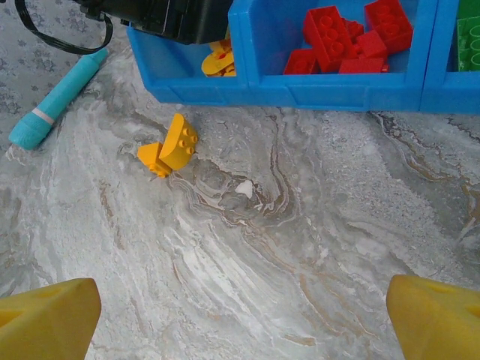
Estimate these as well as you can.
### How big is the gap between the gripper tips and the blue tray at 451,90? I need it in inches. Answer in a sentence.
The blue tray at 451,90 is located 8.8 inches from the end effector's fingertips.

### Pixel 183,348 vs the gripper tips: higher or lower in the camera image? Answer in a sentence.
In the camera image, pixel 183,348 appears lower than the gripper tips.

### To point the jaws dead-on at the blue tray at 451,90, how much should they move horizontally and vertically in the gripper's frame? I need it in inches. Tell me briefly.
Go 6.2 inches to the right and 1.6 inches up.

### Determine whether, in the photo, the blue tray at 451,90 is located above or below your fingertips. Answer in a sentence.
In the photo, the blue tray at 451,90 is above the fingertips.

